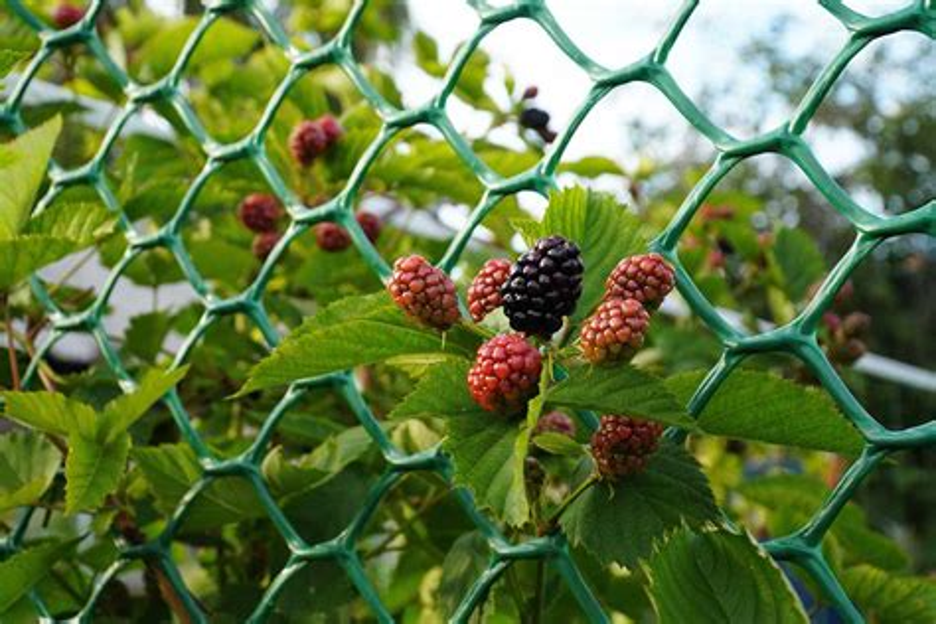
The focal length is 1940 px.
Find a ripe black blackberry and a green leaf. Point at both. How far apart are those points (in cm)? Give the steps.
Ripe black blackberry: at (544, 287), depth ≈ 45.9 cm
Green leaf: at (354, 344), depth ≈ 49.2 cm
Difference across the image ≈ 4.9 cm
Depth difference = 49.2 - 45.9 = 3.3 cm
Straight-line distance = sqrt(difference across the image^2 + depth difference^2) = sqrt(4.9^2 + 3.3^2) = 5.9 cm
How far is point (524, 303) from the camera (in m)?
0.463
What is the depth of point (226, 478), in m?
0.628
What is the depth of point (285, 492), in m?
0.628
